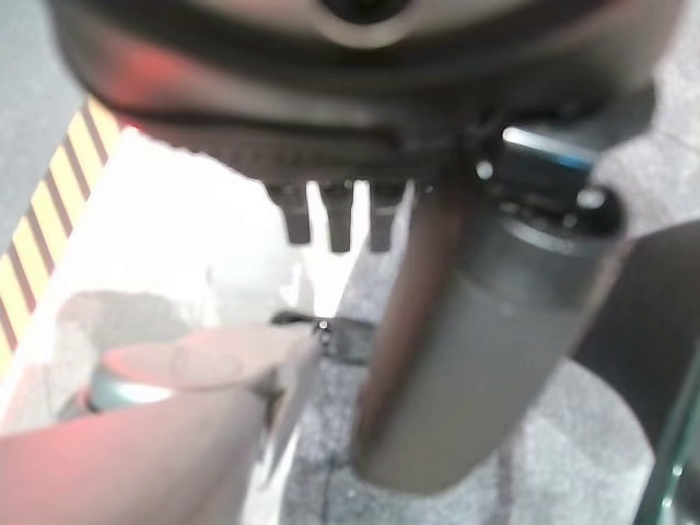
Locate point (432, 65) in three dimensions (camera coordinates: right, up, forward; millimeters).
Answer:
(8, 27, 42)

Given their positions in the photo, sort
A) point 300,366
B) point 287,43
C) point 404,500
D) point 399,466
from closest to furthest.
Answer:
1. point 287,43
2. point 399,466
3. point 300,366
4. point 404,500

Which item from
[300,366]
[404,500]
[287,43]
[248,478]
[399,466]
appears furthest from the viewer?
[404,500]

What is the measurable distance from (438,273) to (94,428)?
0.409 ft

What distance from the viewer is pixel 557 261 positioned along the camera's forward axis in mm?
47

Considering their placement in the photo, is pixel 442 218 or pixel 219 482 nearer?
pixel 442 218

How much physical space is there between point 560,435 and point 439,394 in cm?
58.0

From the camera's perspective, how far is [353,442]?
0.318ft

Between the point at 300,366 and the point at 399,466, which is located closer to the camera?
the point at 399,466

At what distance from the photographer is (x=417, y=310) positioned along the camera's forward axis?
60mm

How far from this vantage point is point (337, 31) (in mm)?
39

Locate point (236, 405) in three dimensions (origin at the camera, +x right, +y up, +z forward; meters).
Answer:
(-0.062, -0.062, 0.160)

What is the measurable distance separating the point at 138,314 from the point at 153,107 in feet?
1.78

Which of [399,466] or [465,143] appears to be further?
[399,466]

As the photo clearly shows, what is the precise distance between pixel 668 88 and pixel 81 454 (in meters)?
0.92

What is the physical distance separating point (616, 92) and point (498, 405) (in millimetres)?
55

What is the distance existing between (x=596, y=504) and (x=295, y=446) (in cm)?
47.4

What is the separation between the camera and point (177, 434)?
123 millimetres

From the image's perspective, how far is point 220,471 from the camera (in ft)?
0.41

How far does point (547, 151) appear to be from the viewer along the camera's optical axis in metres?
0.05

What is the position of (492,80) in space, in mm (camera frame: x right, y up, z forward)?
(17, 26, 44)

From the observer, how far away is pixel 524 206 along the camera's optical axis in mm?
49

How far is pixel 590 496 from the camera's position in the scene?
514 millimetres
